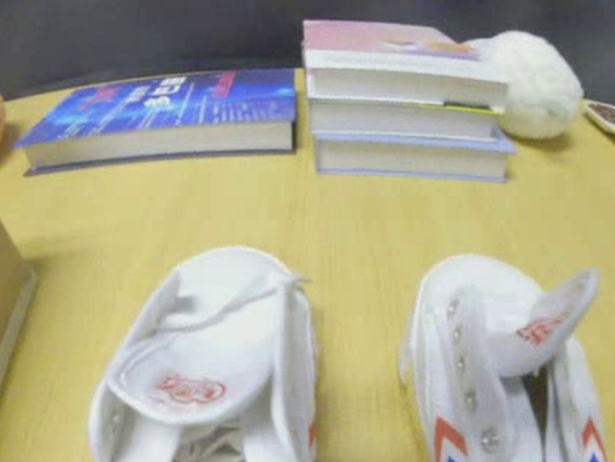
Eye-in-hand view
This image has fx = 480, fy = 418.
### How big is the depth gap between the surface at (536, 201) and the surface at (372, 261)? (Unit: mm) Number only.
72

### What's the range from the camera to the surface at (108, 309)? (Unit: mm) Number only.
271

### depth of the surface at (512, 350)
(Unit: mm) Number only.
153

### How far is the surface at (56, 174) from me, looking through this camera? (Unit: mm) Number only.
413

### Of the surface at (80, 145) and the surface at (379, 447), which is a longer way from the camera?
surface at (80, 145)

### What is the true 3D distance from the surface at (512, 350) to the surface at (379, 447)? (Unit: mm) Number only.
84

